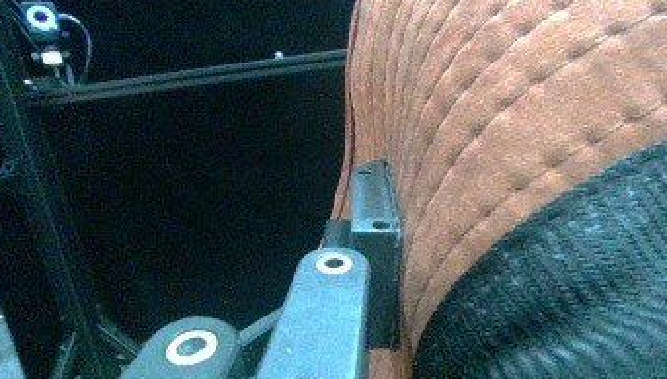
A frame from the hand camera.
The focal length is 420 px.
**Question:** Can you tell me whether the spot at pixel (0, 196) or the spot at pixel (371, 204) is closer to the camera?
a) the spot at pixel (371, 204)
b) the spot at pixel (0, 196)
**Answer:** a)

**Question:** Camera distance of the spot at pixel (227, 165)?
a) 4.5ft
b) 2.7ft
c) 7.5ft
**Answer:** a)

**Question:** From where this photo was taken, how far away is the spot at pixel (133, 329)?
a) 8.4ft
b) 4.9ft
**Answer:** b)

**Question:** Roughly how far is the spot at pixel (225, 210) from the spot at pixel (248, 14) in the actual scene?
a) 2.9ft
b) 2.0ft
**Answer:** b)

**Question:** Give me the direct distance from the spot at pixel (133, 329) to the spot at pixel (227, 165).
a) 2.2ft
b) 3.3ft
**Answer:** a)

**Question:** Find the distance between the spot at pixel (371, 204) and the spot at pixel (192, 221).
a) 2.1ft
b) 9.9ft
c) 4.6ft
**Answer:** c)

